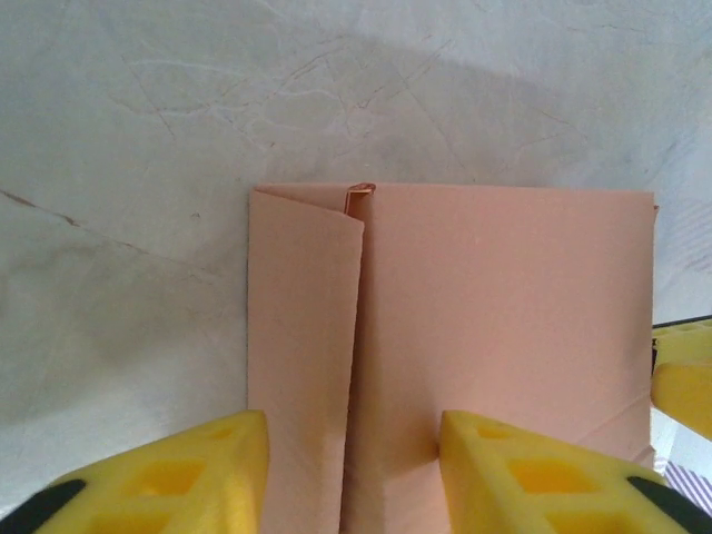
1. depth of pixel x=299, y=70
Approximately 0.107 m.
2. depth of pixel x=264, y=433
Approximately 0.088 m.
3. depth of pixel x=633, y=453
Approximately 0.172 m.
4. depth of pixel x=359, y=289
Approximately 0.084 m.
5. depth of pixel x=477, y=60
Approximately 0.146 m.
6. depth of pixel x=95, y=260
Approximately 0.090 m.
